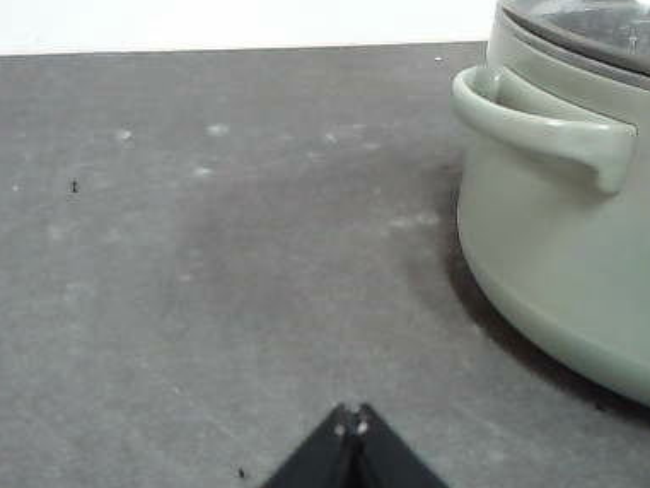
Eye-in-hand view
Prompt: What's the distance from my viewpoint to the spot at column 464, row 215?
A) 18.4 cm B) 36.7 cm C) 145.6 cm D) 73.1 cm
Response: B)

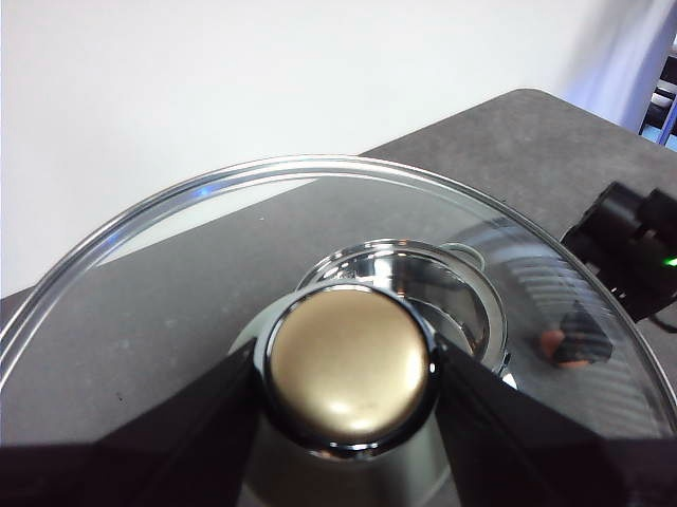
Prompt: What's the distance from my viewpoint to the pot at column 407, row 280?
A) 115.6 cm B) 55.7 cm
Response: B)

